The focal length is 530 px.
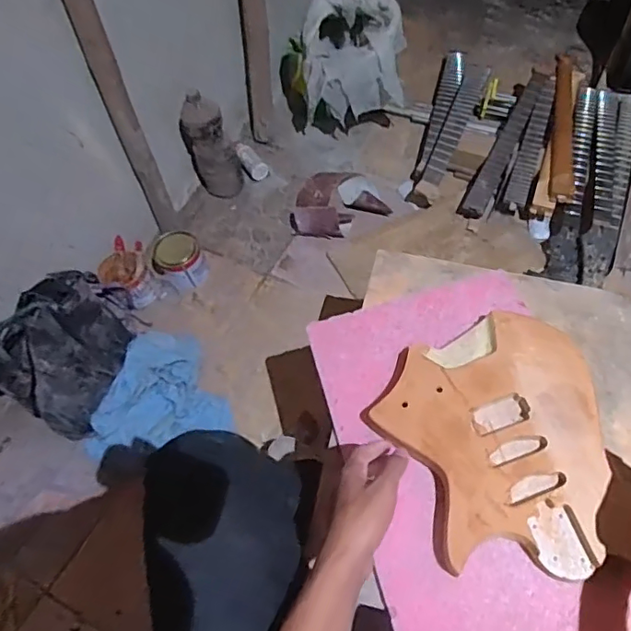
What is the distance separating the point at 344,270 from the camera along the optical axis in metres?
1.357

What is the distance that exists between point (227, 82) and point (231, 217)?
14.35 inches

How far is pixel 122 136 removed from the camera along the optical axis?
1.244 meters

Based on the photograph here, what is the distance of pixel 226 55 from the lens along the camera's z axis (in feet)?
4.668

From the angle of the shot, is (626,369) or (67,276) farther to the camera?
(67,276)

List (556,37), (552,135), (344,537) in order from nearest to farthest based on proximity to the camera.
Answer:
(344,537), (552,135), (556,37)

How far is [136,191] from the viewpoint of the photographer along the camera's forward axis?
1325mm

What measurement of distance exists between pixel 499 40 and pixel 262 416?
147.5 cm

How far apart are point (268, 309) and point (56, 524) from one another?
24.72 inches

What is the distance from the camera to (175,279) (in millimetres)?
1328

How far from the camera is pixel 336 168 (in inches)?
61.07

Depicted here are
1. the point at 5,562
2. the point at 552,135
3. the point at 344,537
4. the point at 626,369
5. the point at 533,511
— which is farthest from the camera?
the point at 552,135

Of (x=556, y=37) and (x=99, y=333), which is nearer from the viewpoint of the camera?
(x=99, y=333)

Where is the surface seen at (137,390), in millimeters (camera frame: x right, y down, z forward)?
(-365, 156, 1172)

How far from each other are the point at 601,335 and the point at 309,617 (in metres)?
0.582

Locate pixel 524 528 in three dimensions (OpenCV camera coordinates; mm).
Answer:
(249, 251, 603)

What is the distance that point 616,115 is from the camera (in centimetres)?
137.5

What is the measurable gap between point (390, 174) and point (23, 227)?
882 mm

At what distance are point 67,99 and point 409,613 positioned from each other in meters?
1.128

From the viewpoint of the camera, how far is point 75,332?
3.737 feet

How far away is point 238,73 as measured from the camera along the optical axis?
1485 mm

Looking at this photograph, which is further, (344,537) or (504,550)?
(504,550)

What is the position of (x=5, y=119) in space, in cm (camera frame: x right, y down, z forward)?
(-57.7, -37.2, 107.4)
